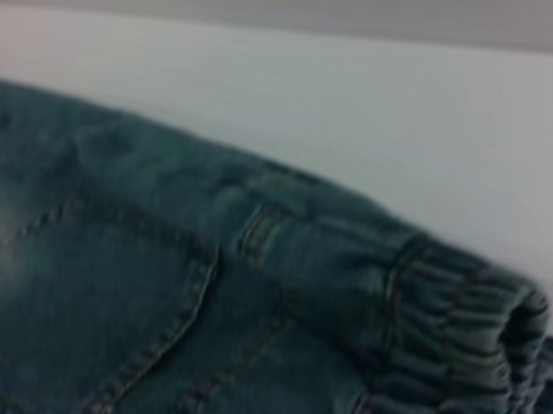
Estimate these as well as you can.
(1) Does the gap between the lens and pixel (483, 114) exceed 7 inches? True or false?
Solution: True
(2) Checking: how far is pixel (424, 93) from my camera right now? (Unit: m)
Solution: ~0.349 metres
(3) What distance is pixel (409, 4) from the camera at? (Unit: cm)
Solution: ~35.5 centimetres
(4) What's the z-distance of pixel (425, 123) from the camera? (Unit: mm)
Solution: ~339 millimetres
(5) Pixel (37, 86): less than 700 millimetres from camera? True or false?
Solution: True
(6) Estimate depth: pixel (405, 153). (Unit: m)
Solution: ~0.332 metres
